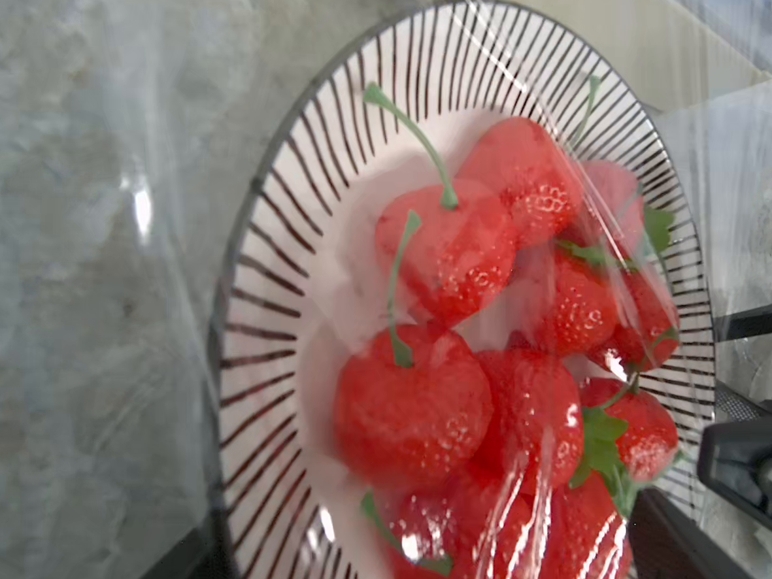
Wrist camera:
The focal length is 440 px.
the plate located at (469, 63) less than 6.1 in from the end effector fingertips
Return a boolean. true
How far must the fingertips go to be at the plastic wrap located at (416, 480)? 0.3 in
